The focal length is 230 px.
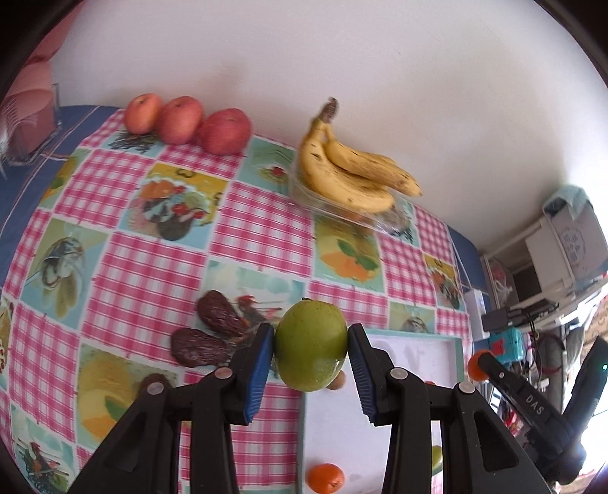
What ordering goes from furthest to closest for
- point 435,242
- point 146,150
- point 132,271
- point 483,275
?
point 483,275
point 435,242
point 146,150
point 132,271

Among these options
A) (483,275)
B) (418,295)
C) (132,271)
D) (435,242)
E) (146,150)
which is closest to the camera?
(132,271)

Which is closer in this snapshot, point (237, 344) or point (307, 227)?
point (237, 344)

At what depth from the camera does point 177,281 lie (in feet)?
0.698

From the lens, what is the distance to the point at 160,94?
0.259 metres

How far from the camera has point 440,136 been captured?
1.090 feet

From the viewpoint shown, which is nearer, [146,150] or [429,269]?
[146,150]

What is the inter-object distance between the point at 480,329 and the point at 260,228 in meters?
0.475

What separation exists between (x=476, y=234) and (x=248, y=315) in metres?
0.656

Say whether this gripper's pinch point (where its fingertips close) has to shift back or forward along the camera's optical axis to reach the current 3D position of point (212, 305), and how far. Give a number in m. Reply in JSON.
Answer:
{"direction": "forward", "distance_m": 0.065}

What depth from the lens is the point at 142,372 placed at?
0.532 feet

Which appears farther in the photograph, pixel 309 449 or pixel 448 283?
pixel 448 283

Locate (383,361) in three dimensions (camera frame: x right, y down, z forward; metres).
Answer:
(0.031, 0.038, 0.086)

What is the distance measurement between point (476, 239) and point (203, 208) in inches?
27.94

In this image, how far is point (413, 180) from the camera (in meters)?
0.316

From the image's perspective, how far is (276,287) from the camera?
258 mm

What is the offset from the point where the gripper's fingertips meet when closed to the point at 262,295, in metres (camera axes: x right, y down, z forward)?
(-0.049, -0.005, 0.118)

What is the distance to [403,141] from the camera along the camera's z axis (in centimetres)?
35.4

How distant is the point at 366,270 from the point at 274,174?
0.653ft

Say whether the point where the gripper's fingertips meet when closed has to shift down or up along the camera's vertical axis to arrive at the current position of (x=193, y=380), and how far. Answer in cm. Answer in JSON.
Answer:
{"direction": "down", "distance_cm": 7.1}

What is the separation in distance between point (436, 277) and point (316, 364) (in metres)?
0.386

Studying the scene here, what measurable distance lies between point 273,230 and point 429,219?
15.22 inches

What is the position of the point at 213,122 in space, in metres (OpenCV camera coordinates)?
(-0.130, -0.200, 0.257)

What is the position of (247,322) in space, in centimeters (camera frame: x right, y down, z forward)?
(-6.2, 5.6, 23.1)

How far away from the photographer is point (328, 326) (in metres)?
0.107

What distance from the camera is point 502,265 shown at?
0.590m

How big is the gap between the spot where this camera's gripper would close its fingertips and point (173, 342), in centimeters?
12.1
